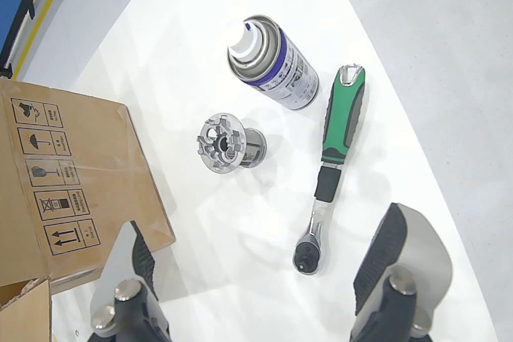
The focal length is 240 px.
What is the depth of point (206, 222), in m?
0.338
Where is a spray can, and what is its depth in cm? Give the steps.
Location: (264, 60)
Edge pixels: (260, 91), (290, 40)
Apparent size = √((290 - 260)² + (91 - 40)²) = 59 px
Physical size ≈ 4.3 cm
Distance from the camera = focal length × physical size / apparent size = 240 × 4.3 / 59 = 17.5 cm
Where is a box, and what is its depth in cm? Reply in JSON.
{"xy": [53, 173], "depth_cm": 26.2}
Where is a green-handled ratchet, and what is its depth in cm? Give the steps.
Location: (346, 95)
Edge pixels: (306, 274), (354, 64)
Apparent size = √((354 - 306)² + (274 - 64)²) = 215 px
Physical size ≈ 20.2 cm
Distance from the camera = focal length × physical size / apparent size = 240 × 20.2 / 215 = 22.5 cm
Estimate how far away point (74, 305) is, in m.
0.571
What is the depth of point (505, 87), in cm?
63.4
